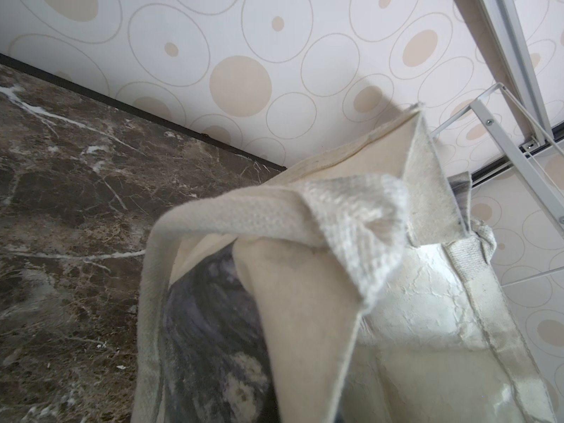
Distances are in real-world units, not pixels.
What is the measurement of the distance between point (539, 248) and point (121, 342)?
93.5cm

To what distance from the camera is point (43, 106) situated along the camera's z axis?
310mm

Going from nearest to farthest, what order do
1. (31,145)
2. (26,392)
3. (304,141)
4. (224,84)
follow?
(26,392)
(31,145)
(224,84)
(304,141)

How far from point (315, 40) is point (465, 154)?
56.6cm

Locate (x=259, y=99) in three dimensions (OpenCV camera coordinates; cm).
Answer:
(-3.9, -19.1, 43.7)

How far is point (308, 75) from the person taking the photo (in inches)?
16.25

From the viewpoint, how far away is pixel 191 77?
388mm

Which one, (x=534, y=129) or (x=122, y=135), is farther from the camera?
(x=534, y=129)

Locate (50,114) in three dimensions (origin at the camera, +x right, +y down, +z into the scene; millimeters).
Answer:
(-282, -112, 311)

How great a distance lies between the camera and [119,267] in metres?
0.277

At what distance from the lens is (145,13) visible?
1.040 feet

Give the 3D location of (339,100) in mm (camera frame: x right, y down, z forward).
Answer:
(115, -206, 461)

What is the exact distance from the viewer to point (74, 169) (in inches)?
11.72

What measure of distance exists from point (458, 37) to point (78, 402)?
66.4 cm

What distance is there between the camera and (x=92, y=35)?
0.328 m

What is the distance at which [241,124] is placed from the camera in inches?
18.69

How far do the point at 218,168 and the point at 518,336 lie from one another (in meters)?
0.454

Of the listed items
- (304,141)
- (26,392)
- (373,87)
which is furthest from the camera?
(304,141)

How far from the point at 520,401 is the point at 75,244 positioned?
46.2 centimetres

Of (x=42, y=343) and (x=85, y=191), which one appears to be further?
(x=85, y=191)

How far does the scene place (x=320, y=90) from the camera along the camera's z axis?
1.442 ft

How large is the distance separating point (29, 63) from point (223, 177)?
28.1 cm

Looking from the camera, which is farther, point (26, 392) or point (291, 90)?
point (291, 90)
